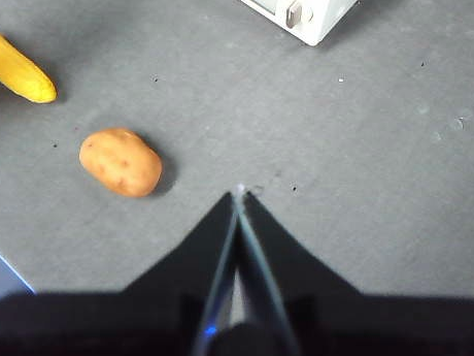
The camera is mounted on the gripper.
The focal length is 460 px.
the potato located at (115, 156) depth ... 48 centimeters
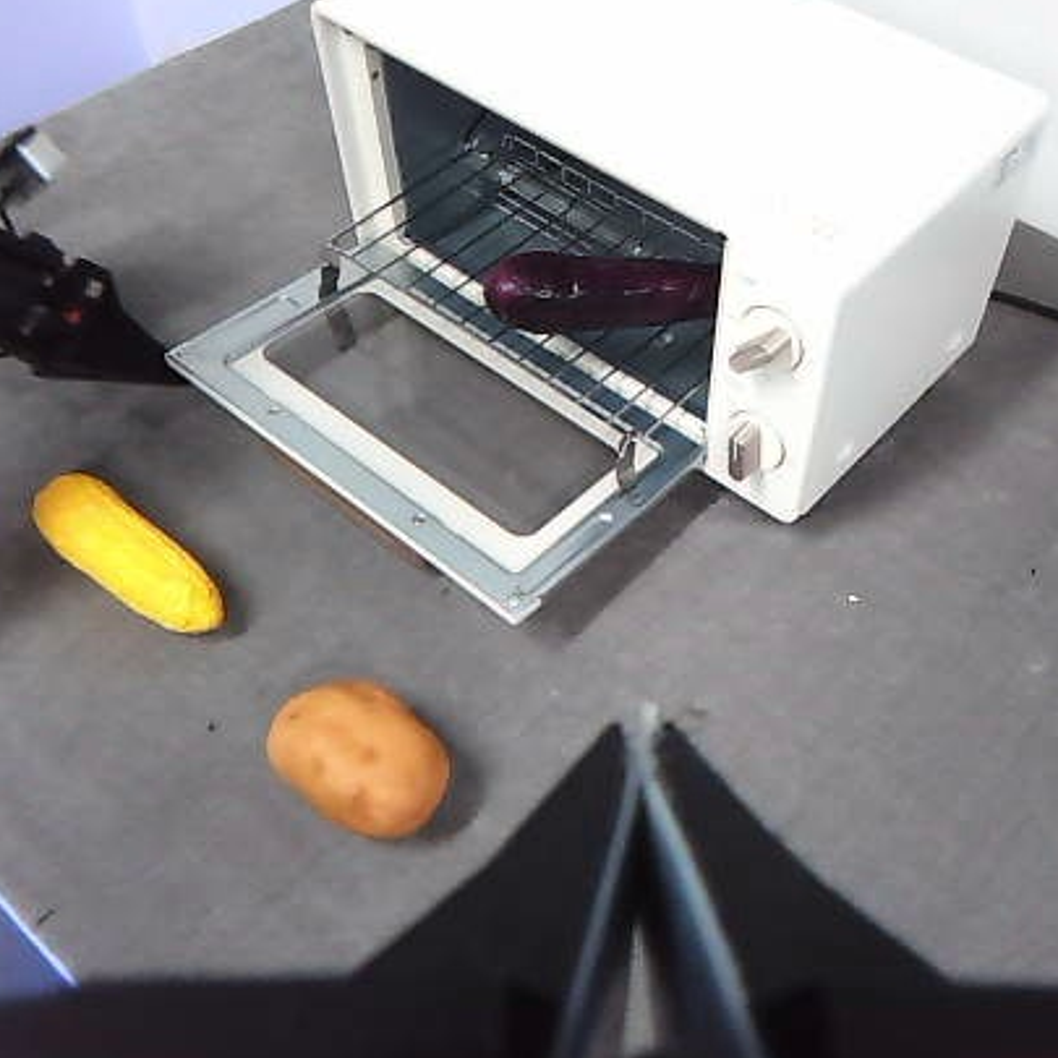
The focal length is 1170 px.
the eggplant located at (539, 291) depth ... 64 centimeters
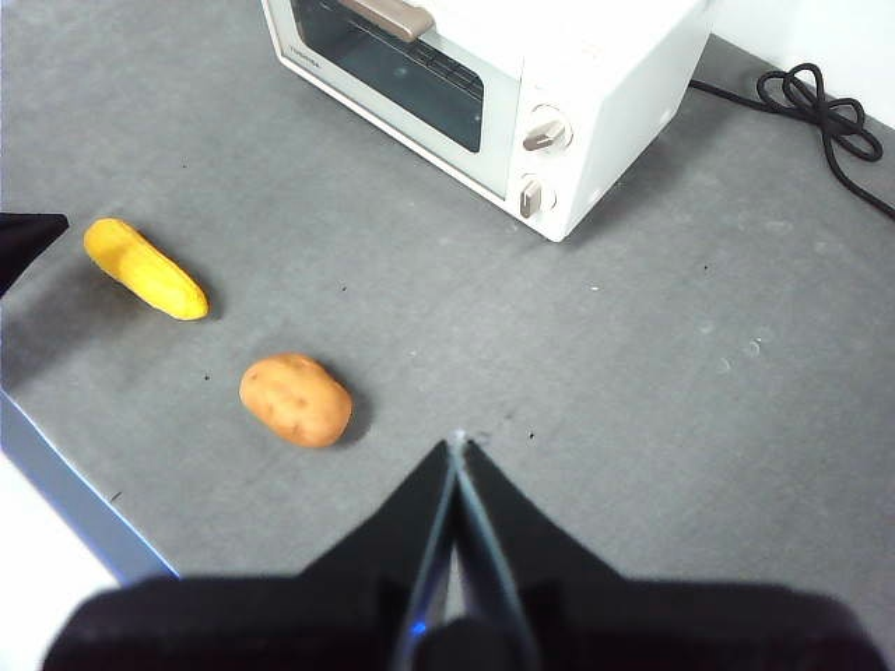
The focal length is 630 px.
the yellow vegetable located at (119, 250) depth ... 55 centimeters
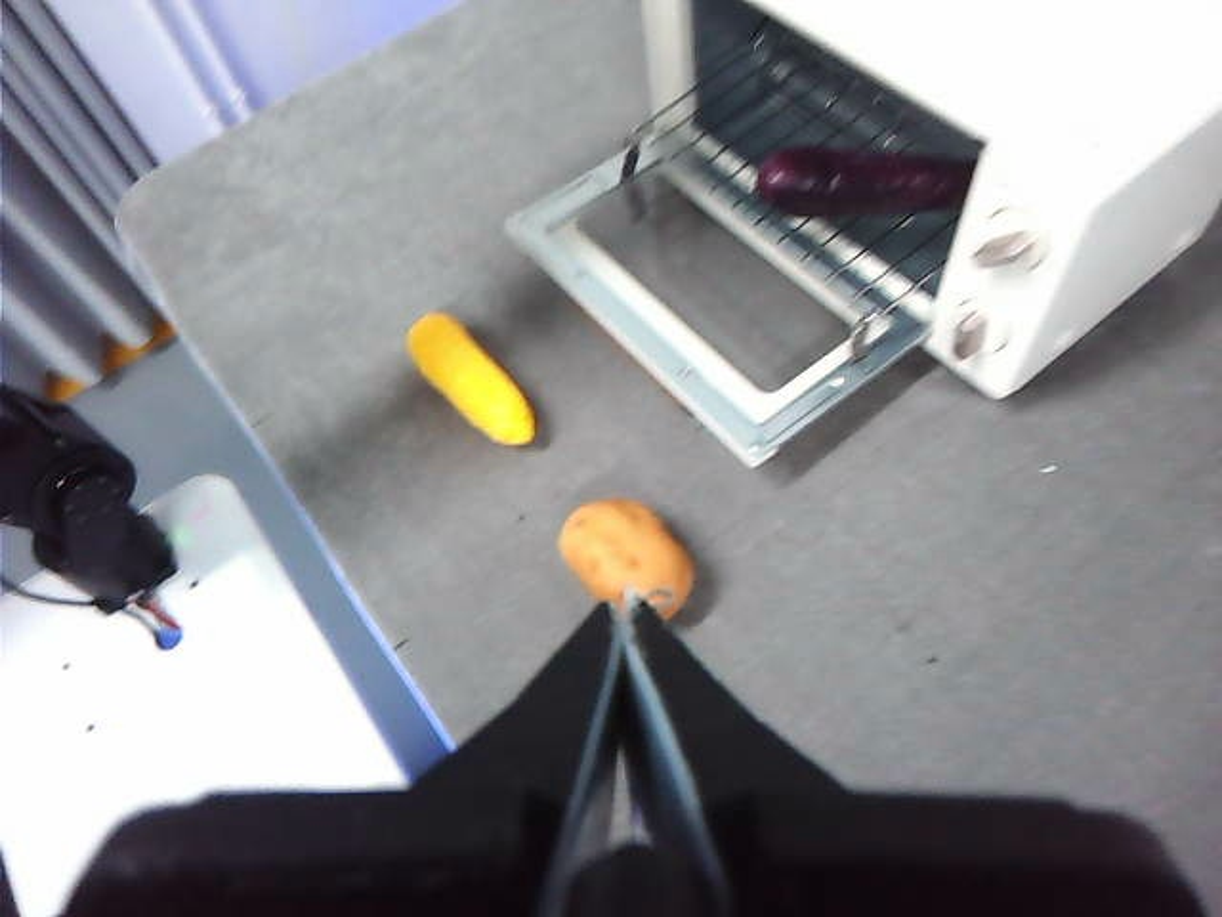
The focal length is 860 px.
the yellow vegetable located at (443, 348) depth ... 63 centimeters
